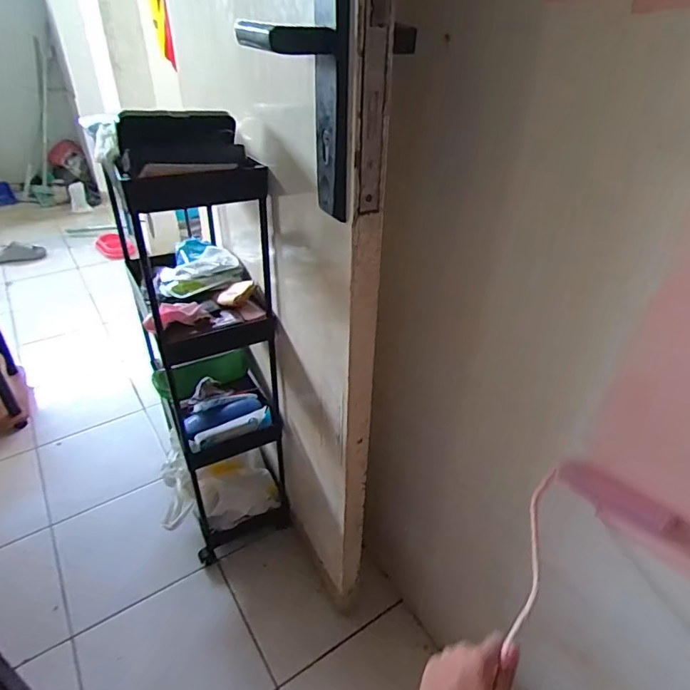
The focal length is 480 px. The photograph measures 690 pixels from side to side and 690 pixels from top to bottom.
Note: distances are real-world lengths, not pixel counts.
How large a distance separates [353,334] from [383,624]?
72.9 cm

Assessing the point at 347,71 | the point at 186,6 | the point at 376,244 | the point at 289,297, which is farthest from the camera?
the point at 186,6

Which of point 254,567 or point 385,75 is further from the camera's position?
point 254,567

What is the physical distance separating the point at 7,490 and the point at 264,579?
65.8 centimetres

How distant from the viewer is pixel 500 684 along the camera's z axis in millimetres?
446

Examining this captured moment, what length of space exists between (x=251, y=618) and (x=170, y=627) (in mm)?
169

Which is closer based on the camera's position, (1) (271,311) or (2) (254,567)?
(1) (271,311)

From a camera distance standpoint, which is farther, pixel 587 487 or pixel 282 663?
pixel 282 663

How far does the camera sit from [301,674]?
36.08 inches

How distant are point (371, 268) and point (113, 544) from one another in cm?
95.7

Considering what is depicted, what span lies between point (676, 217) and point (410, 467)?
0.663m

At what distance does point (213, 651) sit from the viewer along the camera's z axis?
3.263ft

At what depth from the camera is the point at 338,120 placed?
46.4cm

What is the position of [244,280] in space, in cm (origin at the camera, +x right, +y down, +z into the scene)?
(-19.3, -12.4, 91.7)

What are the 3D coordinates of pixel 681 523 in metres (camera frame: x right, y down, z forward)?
(0.317, 0.168, 0.450)

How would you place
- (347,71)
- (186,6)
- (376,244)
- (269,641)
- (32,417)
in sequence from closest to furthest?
(347,71) < (376,244) < (186,6) < (269,641) < (32,417)

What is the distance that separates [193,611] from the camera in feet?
3.395

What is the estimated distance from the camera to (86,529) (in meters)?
1.159

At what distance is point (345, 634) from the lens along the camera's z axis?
991mm

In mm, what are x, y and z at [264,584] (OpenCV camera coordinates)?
(-179, 531, 1062)

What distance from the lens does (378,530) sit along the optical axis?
102.3 centimetres

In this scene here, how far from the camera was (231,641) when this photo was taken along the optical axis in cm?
100.3

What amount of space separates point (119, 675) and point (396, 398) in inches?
30.87
